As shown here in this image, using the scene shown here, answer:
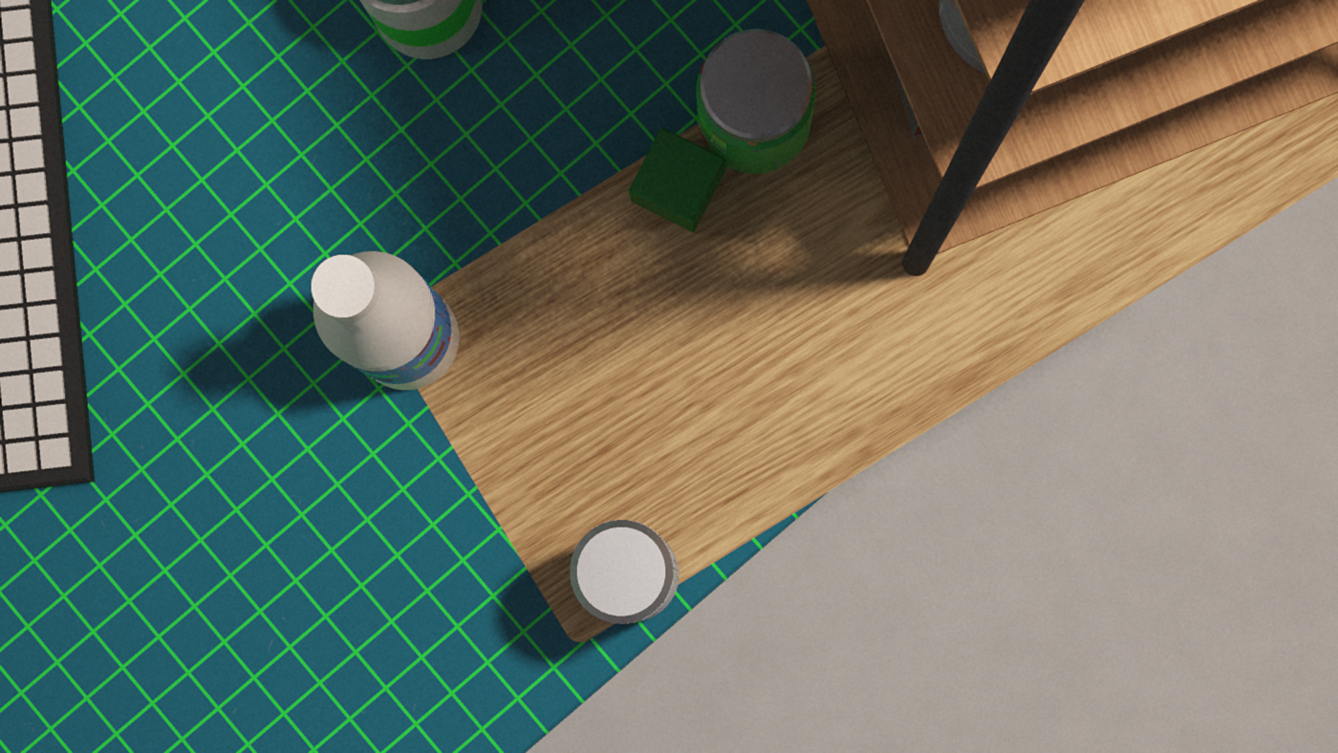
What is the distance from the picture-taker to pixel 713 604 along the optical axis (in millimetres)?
2319

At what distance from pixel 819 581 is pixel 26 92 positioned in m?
1.100

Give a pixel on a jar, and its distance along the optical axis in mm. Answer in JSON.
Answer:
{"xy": [755, 100], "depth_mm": 1312}

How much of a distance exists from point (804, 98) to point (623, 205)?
5.83 inches

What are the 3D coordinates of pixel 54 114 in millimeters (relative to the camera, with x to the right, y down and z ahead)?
(-350, -150, 1411)

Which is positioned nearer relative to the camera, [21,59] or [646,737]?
[21,59]

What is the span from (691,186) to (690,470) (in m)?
0.160

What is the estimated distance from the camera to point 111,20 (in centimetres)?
142.9

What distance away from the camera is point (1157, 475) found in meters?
2.319

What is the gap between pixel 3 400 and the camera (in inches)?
54.84

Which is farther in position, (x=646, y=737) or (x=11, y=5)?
(x=646, y=737)

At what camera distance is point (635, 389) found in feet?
4.597

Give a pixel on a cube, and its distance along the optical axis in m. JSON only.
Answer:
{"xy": [677, 180], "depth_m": 1.371}

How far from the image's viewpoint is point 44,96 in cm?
141.1

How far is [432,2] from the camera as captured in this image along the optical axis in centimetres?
130.3

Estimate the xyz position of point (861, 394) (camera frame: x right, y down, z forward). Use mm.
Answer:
(109, 10, 1397)

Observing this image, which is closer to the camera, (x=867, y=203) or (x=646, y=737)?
(x=867, y=203)

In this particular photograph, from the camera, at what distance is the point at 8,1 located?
1414 mm

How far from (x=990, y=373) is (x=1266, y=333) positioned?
3.306ft
